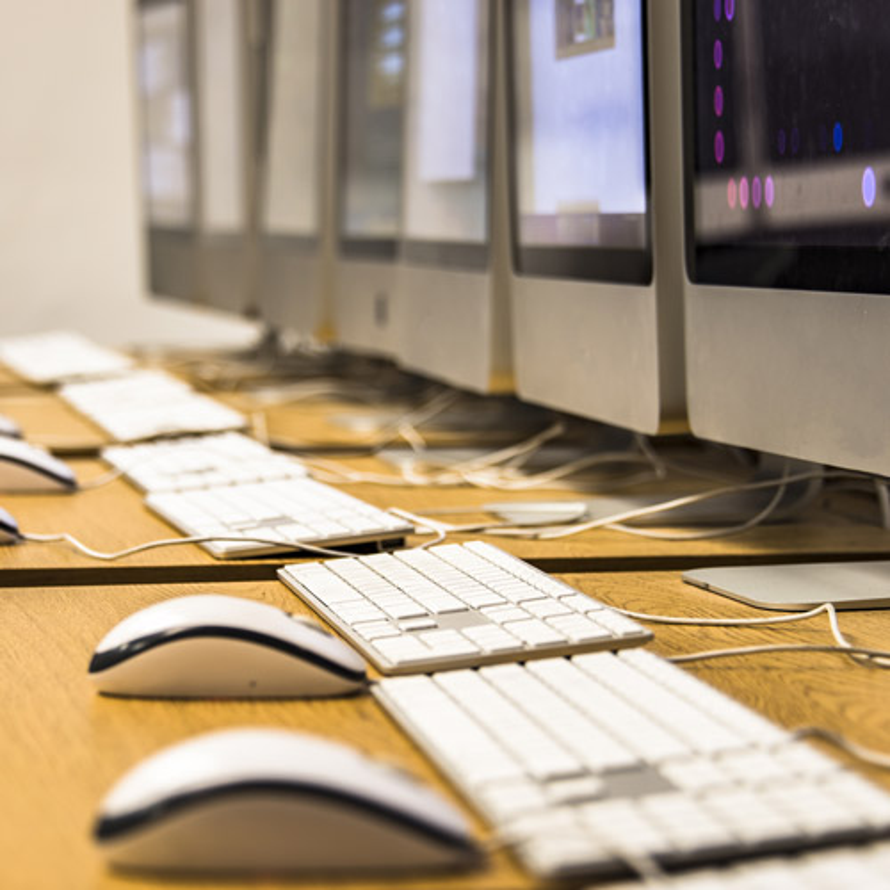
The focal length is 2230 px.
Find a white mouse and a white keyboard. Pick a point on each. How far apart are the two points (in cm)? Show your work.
White mouse: pixel (276, 812), depth ≈ 66.5 cm
White keyboard: pixel (456, 609), depth ≈ 90.2 cm
Offset across the image ≈ 7.0 cm
Depth offset = 90.2 - 66.5 = 23.7 cm
Total distance = √(offset across the image² + depth offset²) = √(7.0² + 23.7²) = 24.7 cm
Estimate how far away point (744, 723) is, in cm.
75.5
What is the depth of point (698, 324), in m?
1.10
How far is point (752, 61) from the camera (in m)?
1.03
